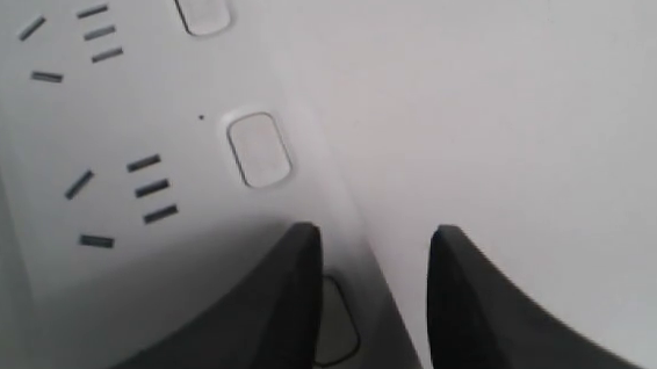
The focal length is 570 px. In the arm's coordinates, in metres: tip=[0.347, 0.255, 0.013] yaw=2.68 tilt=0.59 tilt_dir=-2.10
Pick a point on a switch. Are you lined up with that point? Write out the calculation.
Switch: pixel (337, 323)
Spot straight below the gripper: (372, 298)
Error right in the picture ≈ -0.008 m
Error up in the picture ≈ -0.005 m
Picture right, in the arm's axes = (cos(yaw), sin(yaw)) = (cos(2.68), sin(2.68)) = (-0.895, 0.445)
Picture up, in the arm's axes = (-sin(yaw), cos(yaw)) = (-0.445, -0.895)
Move = error right × picture right + error up × picture up = -0.008 × (-0.895, 0.445) + (-0.005) × (-0.445, -0.895) = (0.009, 0.001) m
Target = tip + move = (0.347, 0.255) + (0.009, 0.001) = (0.356, 0.256) m
Length of the move = √(0.009² + 0.001²) = 0.009 m
Lined up (within 0.02 m)? 0.009 < 0.02, so yes
